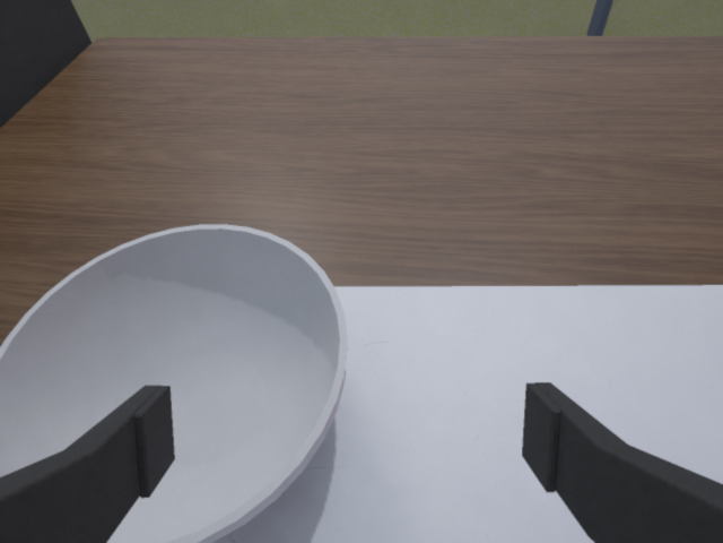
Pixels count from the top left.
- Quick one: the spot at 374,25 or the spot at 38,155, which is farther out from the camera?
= spot at 374,25
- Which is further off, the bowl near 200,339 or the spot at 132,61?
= spot at 132,61
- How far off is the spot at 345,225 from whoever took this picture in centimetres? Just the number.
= 29.9
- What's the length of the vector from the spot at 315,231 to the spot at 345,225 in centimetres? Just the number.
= 1.9
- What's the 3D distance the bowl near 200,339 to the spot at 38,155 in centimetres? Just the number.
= 25.0
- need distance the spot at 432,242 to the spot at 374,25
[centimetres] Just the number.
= 246.3
